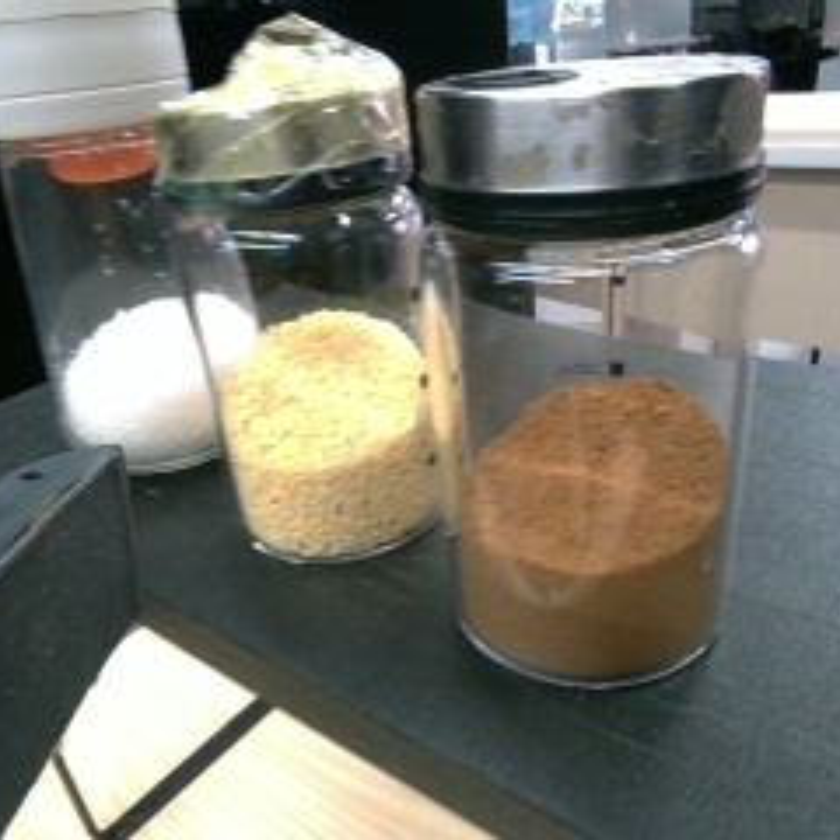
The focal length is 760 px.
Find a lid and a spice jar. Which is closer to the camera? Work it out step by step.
Lid: at (71, 64), depth ≈ 18.6 cm
Spice jar: at (593, 166), depth ≈ 10.3 cm
Compare the depths: 10.3 < 18.6
Closer to the camera: spice jar
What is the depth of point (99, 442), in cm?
23.0
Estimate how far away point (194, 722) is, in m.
0.430
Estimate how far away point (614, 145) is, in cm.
10.2
